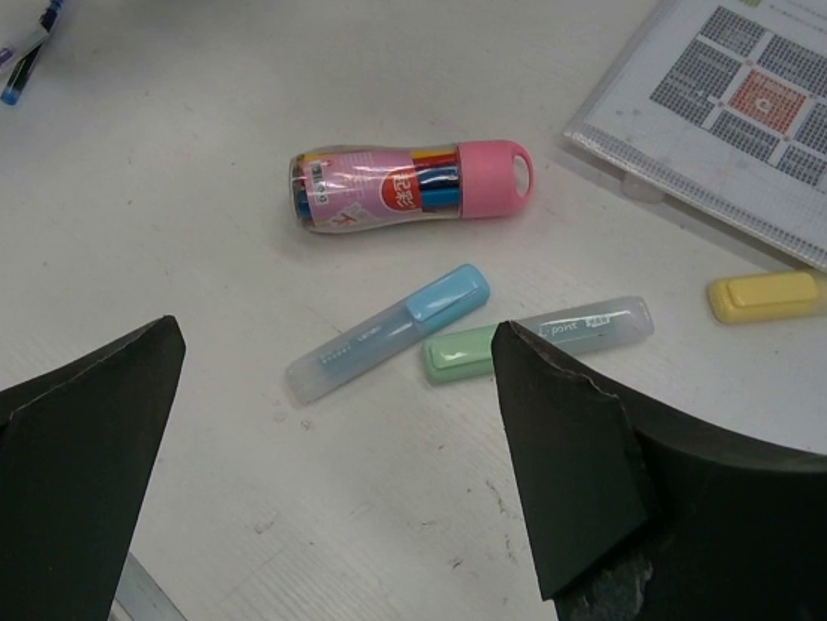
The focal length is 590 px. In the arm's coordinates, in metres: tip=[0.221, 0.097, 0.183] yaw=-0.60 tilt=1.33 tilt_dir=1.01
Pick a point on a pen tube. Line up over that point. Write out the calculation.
Pen tube: at (459, 291)
Where the gripper would land: (390, 443)
Gap right in the picture ≈ 0.039 m
Gap up in the picture ≈ 0.076 m
Picture right, in the arm's axes = (cos(yaw), sin(yaw)) = (cos(-0.60), sin(-0.60)) = (0.825, -0.565)
Picture up, in the arm's axes = (-sin(yaw), cos(yaw)) = (0.565, 0.825)
Move = gap right × picture right + gap up × picture up = 0.039 × (0.825, -0.565) + 0.076 × (0.565, 0.825) = (0.075, 0.041) m
New position = tip + move = (0.221, 0.097) + (0.075, 0.041) = (0.296, 0.138) m
Distance to move = √(0.075² + 0.041²) = 0.085 m
Lined up before moving (within 0.02 m)? 0.085 ≥ 0.02, so no
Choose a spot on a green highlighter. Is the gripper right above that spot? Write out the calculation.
Green highlighter: at (619, 321)
Where the gripper would land: (390, 443)
Gap right in the picture ≈ 0.119 m
Gap up in the picture ≈ 0.057 m
Picture right, in the arm's axes = (cos(yaw), sin(yaw)) = (cos(-0.60), sin(-0.60)) = (0.825, -0.565)
Picture up, in the arm's axes = (-sin(yaw), cos(yaw)) = (0.565, 0.825)
Move = gap right × picture right + gap up × picture up = 0.119 × (0.825, -0.565) + 0.057 × (0.565, 0.825) = (0.130, -0.020) m
New position = tip + move = (0.221, 0.097) + (0.130, -0.020) = (0.351, 0.077) m
Distance to move = √(0.130² + (-0.020)²) = 0.132 m
Lined up (within 0.02 m)? 0.132 ≥ 0.02, so no
